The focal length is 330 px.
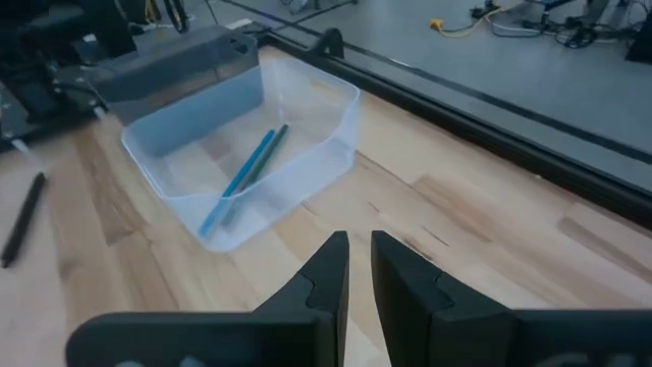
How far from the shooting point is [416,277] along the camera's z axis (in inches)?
2.82

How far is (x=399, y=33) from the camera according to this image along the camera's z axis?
9.256 feet

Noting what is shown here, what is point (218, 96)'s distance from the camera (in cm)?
36.8

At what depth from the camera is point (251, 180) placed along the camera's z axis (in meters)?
0.349

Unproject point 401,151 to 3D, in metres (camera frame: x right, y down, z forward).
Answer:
(0.082, -0.038, 0.365)

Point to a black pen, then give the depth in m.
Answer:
[21,220], 0.346 m

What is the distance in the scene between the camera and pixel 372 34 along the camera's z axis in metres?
2.872

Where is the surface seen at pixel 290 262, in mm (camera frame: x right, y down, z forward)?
(-31, 65, 280)

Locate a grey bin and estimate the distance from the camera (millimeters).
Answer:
(179, 62), 529 millimeters

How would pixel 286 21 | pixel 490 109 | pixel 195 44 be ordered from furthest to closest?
pixel 286 21 → pixel 490 109 → pixel 195 44

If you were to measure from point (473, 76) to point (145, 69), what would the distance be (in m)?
2.148

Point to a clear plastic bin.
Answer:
[331,121]

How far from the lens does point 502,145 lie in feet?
1.107

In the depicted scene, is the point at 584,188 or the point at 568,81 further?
the point at 568,81

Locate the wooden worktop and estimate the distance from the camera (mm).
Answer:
(479, 254), 265 mm

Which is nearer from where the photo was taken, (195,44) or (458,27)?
(195,44)

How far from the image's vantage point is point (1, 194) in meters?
0.391

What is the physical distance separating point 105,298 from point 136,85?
35.5cm

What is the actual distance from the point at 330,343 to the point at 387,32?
3.175 metres

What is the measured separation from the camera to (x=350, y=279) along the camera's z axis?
262mm

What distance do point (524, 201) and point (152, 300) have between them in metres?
0.334
